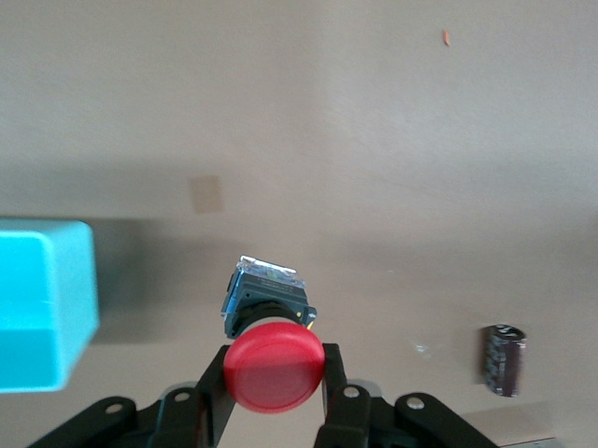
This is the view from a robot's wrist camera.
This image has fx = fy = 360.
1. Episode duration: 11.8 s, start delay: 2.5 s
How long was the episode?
11.8 s
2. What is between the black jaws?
button
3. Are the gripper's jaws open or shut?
open
4. Is the cyan box at (42, 318) more than 14 cm from where the picture was taken?
Yes
5. Estimate how far from the lens the red cap at (273, 367) is. Answer in cm.
13.0 cm
6. Which is nearer to us in this shot, the spot at (400, 18) or the spot at (52, 230)?
The spot at (52, 230)
7. Does the spot at (472, 46) lie farther from the camera than the spot at (49, 226)?
Yes
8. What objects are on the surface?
cyan box, red button, dark cylinder
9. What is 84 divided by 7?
12
